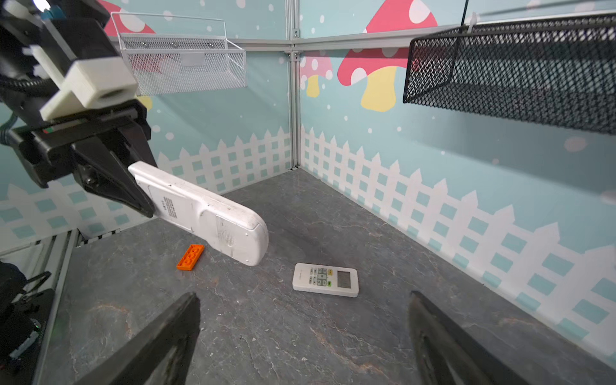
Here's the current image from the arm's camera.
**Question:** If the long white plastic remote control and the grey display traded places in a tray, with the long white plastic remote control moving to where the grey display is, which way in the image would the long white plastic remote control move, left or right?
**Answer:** right

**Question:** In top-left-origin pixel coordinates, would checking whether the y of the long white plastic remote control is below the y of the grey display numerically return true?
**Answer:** yes

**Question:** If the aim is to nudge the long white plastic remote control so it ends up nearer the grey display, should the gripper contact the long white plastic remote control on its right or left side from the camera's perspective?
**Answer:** left

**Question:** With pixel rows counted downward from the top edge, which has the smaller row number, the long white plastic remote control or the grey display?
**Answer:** the long white plastic remote control

